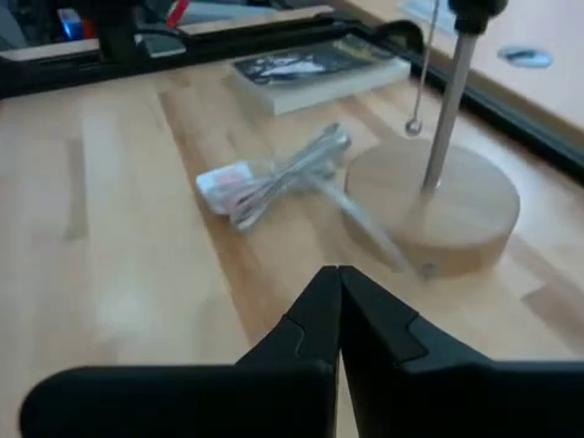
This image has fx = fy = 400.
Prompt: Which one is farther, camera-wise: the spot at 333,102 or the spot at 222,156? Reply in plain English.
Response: The spot at 333,102.

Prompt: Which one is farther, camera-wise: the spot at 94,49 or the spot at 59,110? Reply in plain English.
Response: The spot at 94,49.

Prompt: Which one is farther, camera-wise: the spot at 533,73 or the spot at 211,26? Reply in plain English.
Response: The spot at 211,26.

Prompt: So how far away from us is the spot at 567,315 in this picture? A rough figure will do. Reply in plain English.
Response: About 26 centimetres from the camera.

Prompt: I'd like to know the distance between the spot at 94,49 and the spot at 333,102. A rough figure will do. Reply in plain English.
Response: Roughly 37 centimetres in a straight line.

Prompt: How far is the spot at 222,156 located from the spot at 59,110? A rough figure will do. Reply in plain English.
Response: Somewhere around 24 centimetres.

